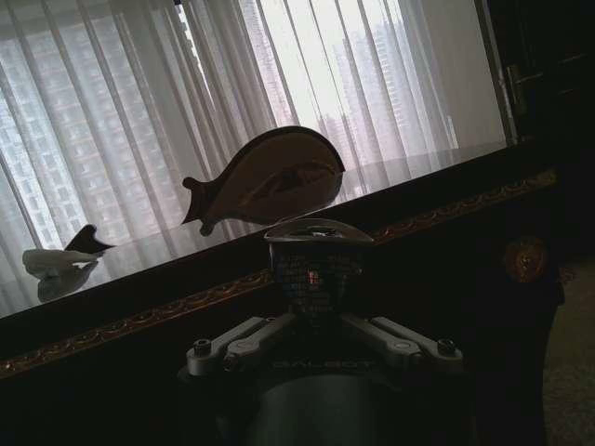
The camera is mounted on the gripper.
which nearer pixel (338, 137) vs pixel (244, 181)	pixel (244, 181)
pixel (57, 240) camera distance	7.7 feet
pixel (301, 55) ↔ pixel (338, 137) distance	2.1 feet
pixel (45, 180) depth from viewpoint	7.6 feet
